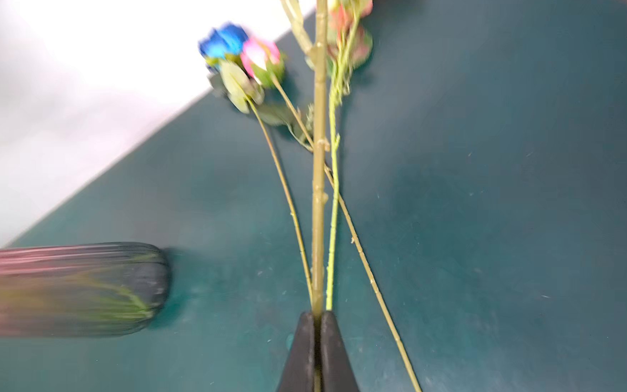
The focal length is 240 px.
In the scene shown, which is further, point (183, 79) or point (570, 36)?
point (183, 79)

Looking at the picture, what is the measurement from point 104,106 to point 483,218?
0.530 meters

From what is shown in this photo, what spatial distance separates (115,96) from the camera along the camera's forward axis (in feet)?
1.243

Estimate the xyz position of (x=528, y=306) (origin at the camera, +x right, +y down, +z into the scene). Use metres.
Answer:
(0.148, 0.071, 0.165)

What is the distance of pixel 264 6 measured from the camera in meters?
0.350

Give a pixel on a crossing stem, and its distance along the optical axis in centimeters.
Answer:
(369, 271), 21.4 centimeters

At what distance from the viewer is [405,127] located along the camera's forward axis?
237mm

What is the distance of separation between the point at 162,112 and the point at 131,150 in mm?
110

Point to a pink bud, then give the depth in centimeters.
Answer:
(261, 57), 30.8 centimeters

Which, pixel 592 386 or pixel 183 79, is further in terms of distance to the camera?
pixel 183 79

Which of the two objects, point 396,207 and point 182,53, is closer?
point 396,207

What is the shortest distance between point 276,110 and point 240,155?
0.076 meters

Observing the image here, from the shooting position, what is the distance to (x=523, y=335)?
0.532 feet

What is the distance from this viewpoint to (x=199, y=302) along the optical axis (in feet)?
0.953

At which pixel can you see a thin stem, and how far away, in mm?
[289, 203], 269 mm

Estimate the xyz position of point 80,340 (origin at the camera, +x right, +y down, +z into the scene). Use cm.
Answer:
(-34.6, 20.0, 37.0)

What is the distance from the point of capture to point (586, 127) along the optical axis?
176mm

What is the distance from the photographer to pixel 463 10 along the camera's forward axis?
24.4 cm

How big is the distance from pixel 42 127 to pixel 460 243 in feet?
1.953

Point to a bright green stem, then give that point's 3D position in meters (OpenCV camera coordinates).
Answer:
(331, 222), at (0.019, 0.025, 0.244)

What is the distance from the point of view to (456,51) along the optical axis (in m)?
0.235
